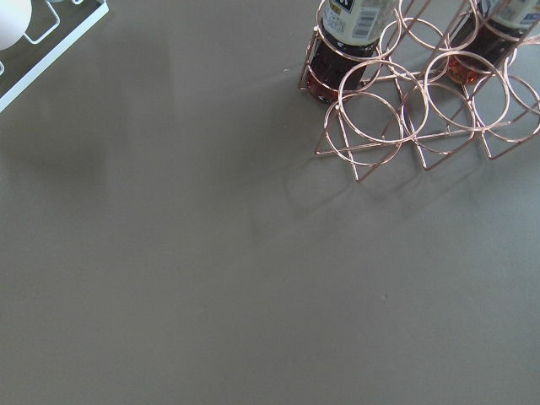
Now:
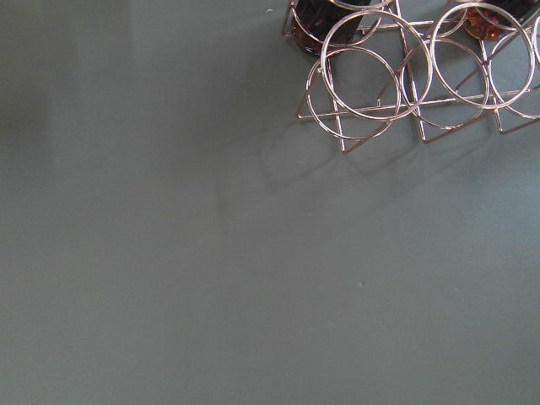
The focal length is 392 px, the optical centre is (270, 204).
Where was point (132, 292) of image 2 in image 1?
[180, 312]
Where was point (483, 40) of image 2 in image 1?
[464, 85]
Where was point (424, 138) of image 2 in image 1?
[425, 165]
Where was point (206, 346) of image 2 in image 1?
[248, 359]
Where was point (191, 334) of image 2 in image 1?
[235, 349]
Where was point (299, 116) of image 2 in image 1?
[318, 153]
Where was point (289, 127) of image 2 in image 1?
[309, 162]
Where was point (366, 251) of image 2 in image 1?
[386, 265]
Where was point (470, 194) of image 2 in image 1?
[471, 212]
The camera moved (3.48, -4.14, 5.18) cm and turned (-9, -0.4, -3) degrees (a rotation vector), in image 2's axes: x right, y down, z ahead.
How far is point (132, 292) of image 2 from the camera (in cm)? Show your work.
Same point in image 1: (180, 312)
Lens distortion: small
With the camera's turn undone = (180, 312) rotated by (9, 0.4, 3) degrees = (182, 243)
Disparity in x = 182 - 132 = 50 px
Pixels from centre = 182 - 270 = -88 px
Depth = (focal length * move right - pixels from centre * move ahead) / disparity = (392 * 3.48 - (-88) * 5.18) / 50 = (1364.16 - (-455.84)) / 50 = 1820 / 50 = 36.4 cm
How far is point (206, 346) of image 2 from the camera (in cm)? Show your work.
Same point in image 1: (248, 359)
Lens distortion: small
With the camera's turn undone = (248, 359) rotated by (9, 0.4, 3) degrees = (246, 290)
Disparity in y = 290 - 346 = -56 px
Pixels from centre = 290 - 204 = 86 px
Depth = (focal length * move down - pixels from centre * move ahead) / disparity = (392 * (-4.14) - 86 * 5.18) / (-56) = (-1622.88 - 445.48) / (-56) = -2068.36 / (-56) = 36.9 cm
